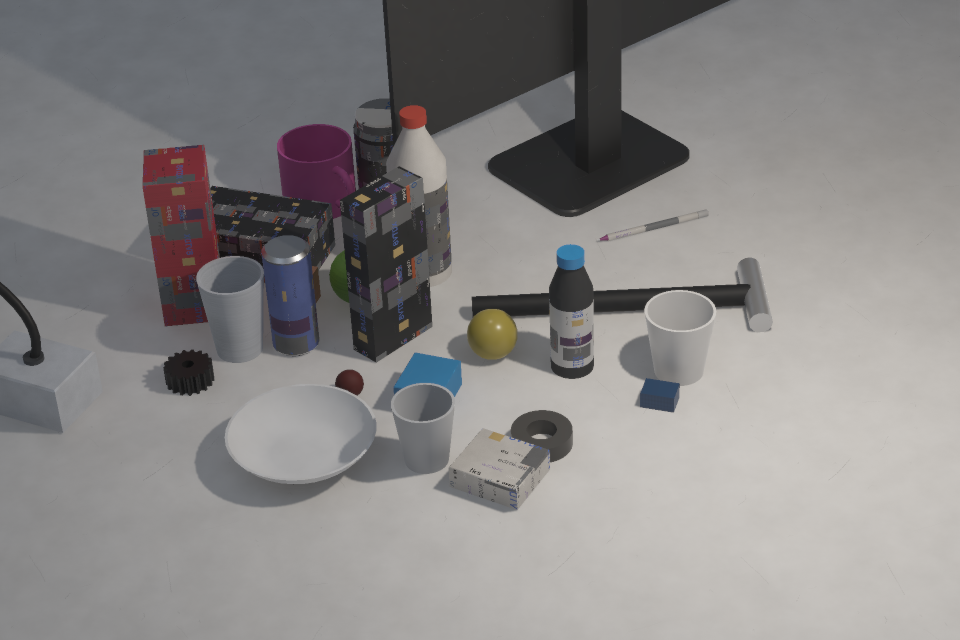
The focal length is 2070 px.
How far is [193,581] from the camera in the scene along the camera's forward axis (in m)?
2.044

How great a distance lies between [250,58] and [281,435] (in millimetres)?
844

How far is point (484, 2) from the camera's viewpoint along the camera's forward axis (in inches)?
93.99

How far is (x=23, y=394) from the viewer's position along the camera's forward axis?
222.8 cm

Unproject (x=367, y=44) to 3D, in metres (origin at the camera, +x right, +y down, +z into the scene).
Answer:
(-0.158, -0.387, 2.915)

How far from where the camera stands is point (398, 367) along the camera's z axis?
2310 mm

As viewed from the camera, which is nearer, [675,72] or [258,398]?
[258,398]

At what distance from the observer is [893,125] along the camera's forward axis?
2685mm

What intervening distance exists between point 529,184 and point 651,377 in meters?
0.406

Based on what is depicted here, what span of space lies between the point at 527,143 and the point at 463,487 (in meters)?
0.670

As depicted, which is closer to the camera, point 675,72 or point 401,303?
point 401,303

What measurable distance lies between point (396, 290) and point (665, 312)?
298 mm

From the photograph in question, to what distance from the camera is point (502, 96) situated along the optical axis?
8.125 ft

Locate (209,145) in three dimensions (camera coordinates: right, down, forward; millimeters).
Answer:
(-354, -228, 2711)

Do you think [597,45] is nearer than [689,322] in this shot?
No

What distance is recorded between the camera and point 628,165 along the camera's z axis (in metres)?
2.613

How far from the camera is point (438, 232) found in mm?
2395
